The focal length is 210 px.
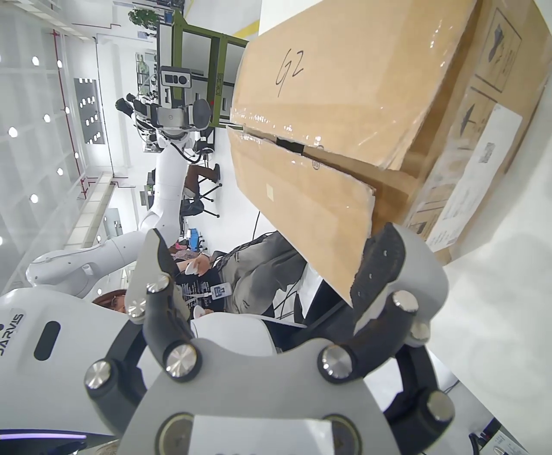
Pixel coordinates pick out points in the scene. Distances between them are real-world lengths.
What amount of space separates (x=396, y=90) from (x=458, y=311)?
0.275 meters

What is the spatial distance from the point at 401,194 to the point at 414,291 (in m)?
0.079

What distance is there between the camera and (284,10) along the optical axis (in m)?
0.462

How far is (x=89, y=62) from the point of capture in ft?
14.988

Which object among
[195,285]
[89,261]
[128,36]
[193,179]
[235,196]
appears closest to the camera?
[89,261]

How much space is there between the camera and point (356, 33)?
0.133 meters

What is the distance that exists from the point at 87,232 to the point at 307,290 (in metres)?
6.210

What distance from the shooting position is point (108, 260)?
0.557m

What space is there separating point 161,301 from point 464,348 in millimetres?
346

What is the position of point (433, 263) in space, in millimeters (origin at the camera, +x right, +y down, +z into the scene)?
(62, 16, 74)

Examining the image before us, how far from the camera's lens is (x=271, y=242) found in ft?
3.322

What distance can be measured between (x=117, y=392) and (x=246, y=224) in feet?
7.914

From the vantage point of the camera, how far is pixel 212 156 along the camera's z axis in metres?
3.567

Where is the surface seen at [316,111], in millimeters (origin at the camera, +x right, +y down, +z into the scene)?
(39, -91, 167)

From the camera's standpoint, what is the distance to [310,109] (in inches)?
6.89

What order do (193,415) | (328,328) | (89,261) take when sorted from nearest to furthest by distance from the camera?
1. (193,415)
2. (89,261)
3. (328,328)

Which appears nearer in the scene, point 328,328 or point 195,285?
point 328,328

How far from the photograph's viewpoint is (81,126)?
16.461 feet

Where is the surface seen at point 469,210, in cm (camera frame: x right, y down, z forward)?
(20.1, -1.0, 19.0)

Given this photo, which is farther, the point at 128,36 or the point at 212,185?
the point at 128,36

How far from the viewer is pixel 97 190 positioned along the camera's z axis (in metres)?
5.312

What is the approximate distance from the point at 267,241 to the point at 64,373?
2.672 feet

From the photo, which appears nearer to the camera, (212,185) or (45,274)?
(45,274)
